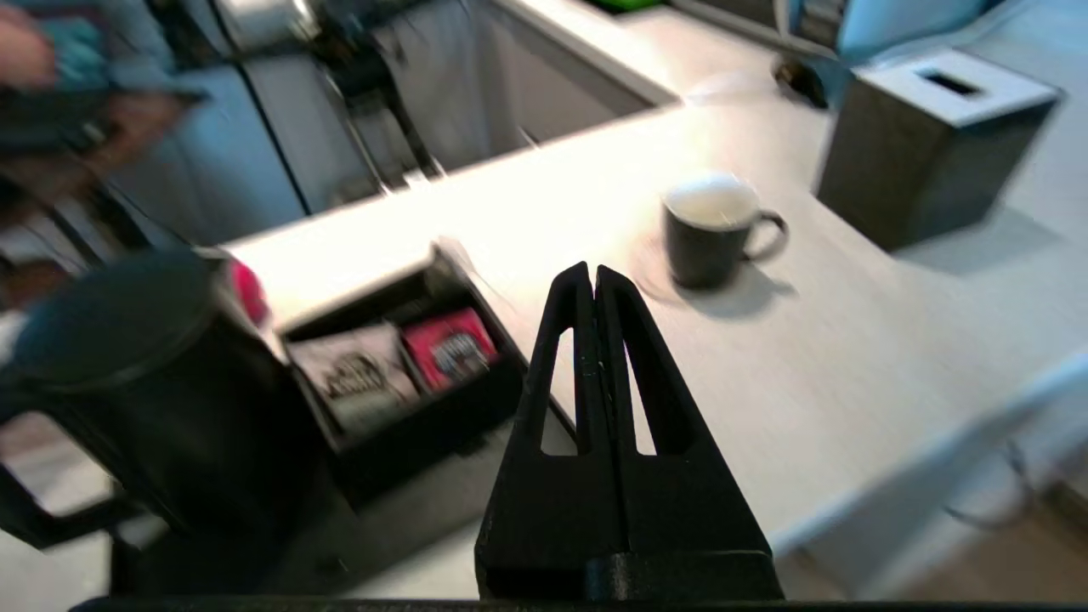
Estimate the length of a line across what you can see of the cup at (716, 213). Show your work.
Physical size ≈ 10.0 cm
Edge pixels: (705, 177), (736, 272)
Size in the image = √((736 − 705)² + (272 − 177)²) = 100 px
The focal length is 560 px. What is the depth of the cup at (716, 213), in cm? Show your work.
Depth = focal length × physical size ÷ size in the image = 560 × 10.0 ÷ 100 = 56.0 cm
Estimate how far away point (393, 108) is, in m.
1.522
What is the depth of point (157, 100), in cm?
120.1
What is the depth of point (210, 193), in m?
1.697
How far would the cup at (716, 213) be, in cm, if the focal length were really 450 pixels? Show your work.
Depth = focal length × physical size ÷ size in the image = 450 × 10.0 ÷ 100 = 45.0 cm
